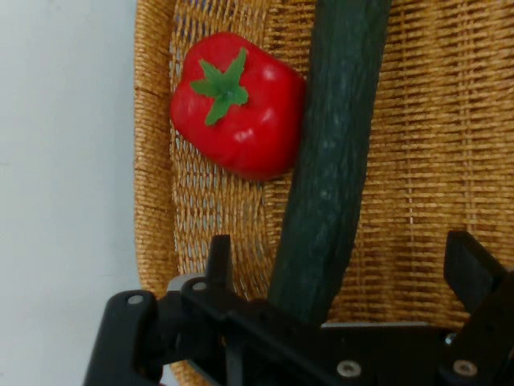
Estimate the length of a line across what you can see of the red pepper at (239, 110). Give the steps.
Physical size ≈ 6.2 cm
Endpoints: (211, 159), (271, 56)
Apparent size = √((271 - 211)² + (159 - 56)²) = 119 px
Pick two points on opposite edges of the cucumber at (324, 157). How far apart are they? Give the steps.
Physical size ≈ 3.1 cm
Endpoints: (299, 153), (366, 164)
Apparent size = √((366 - 299)² + (164 - 153)²) = 68 px
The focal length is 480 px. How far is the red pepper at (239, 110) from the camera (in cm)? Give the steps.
Distance = focal length · physical size / apparent size = 480 · 6.2 / 119 = 25.0 cm
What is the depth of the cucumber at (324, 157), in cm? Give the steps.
Distance = focal length · physical size / apparent size = 480 · 3.1 / 68 = 21.9 cm
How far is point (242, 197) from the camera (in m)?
0.303
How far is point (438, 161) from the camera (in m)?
0.254
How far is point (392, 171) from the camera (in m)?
0.266
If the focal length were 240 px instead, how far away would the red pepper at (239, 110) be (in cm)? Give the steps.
Distance = focal length · physical size / apparent size = 240 · 6.2 / 119 = 12.5 cm
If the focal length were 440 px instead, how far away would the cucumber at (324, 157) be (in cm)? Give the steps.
Distance = focal length · physical size / apparent size = 440 · 3.1 / 68 = 20.1 cm
